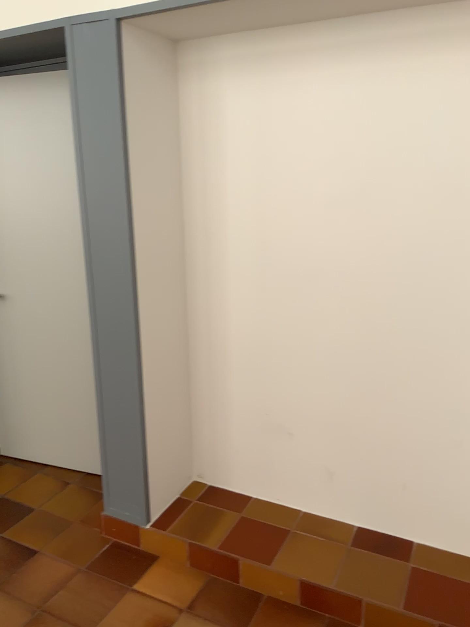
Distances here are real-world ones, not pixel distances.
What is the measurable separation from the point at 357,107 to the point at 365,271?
0.61 meters

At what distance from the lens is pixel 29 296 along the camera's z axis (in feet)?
9.02

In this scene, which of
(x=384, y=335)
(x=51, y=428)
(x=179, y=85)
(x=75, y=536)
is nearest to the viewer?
(x=384, y=335)

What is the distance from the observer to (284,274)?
2176 millimetres

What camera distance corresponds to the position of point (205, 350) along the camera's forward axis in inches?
95.4

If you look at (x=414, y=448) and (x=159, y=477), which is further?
(x=159, y=477)

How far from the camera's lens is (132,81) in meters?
1.98

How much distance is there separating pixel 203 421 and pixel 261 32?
1.71 metres

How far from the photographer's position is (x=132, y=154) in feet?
6.68

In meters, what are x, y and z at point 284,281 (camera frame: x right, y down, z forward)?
(0.21, -0.10, 2.18)

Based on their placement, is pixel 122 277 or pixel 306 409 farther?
pixel 306 409

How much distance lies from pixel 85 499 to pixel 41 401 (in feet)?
1.98

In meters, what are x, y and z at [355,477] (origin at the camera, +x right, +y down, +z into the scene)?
(0.52, 0.74, 2.24)

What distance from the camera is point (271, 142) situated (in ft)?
6.78

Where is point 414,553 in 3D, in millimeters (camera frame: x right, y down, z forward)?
(729, 1001, 2104)

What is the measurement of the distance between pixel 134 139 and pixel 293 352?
109cm

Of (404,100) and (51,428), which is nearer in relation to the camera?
(404,100)

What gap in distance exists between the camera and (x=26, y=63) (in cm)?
239

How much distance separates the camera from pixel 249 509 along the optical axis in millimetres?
2402

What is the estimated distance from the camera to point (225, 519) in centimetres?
234

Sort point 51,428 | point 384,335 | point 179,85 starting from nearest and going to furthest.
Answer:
point 384,335 < point 179,85 < point 51,428

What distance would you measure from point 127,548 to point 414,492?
49.5 inches

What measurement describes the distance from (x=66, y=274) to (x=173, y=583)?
1527 mm
